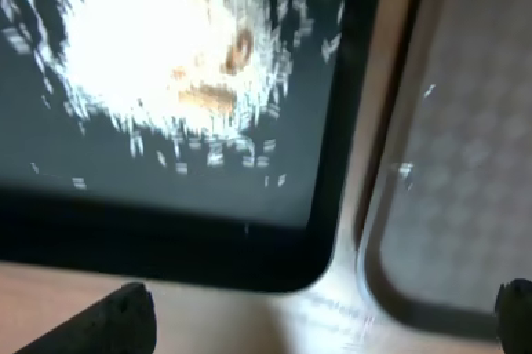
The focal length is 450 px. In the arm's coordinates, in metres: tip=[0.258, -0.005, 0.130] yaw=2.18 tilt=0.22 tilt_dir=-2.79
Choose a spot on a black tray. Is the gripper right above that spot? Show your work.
Black tray: at (152, 230)
Where the gripper would land: (306, 146)
Offset right in the picture ≈ -0.082 m
Offset up in the picture ≈ -0.045 m
Picture right, in the arm's axes = (cos(yaw), sin(yaw)) = (cos(2.18), sin(2.18)) = (-0.572, 0.820)
Picture up, in the arm's axes = (-sin(yaw), cos(yaw)) = (-0.820, -0.572)
Move = offset right · picture right + offset up · picture up = -0.082 · (-0.572, 0.820) + (-0.045) · (-0.820, -0.572) = (0.084, -0.041) m
New position = tip + move = (0.258, -0.005) + (0.084, -0.041) = (0.342, -0.046) m
Length of the move = √(0.084² + (-0.041)²) = 0.093 m
Lined up (within 0.02 m)? 0.093 ≥ 0.02, so no
